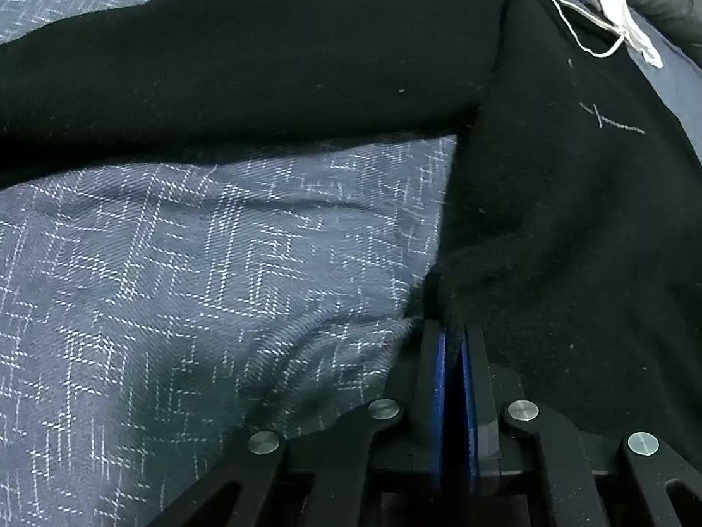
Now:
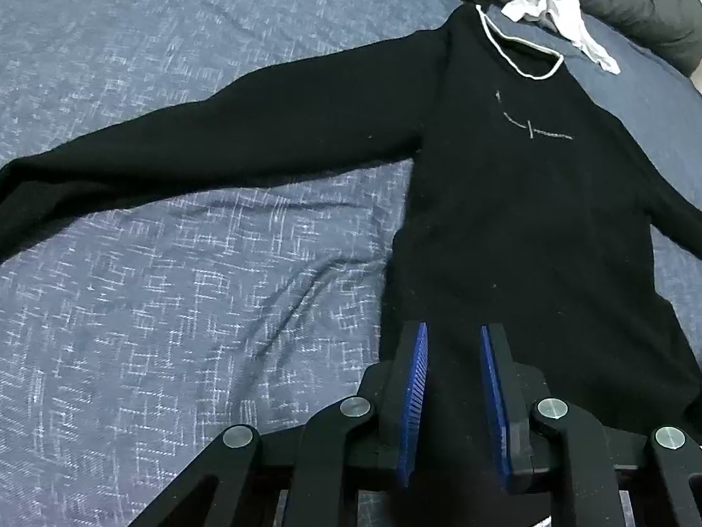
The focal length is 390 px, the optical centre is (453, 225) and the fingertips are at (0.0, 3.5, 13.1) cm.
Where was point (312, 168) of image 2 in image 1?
[303, 135]
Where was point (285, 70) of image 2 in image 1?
out of view
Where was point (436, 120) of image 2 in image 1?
[497, 84]
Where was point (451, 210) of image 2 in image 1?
[518, 211]
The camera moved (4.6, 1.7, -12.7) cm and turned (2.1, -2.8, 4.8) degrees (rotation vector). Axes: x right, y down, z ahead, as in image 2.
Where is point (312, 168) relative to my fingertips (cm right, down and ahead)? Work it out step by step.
In image 1: (303, 135)
Lens distortion: small
Without the rotation = (303, 135) rotated by (-2.1, 2.8, -4.8) degrees = (319, 163)
Shift in x = 319 - 312 = 7 px, too small to triangulate
Depth ~ 28.0 cm
Right of the camera ~ -10.7 cm
Down from the camera ~ -4.3 cm
From the fingertips = (right, down, depth) - fingertips = (-10.7, -4.3, 28.0) - (0.0, 3.5, 13.1) = (-10.7, -7.8, 14.9) cm
Between the fingers? no
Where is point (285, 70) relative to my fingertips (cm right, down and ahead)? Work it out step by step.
In image 1: out of view, so can't triangulate
Depth ~ 28.0 cm
Right of the camera ~ -13.7 cm
Down from the camera ~ -12.7 cm
From the fingertips = (right, down, depth) - fingertips = (-13.7, -12.7, 28.0) - (0.0, 3.5, 13.1) = (-13.7, -16.2, 14.9) cm
Between the fingers? no
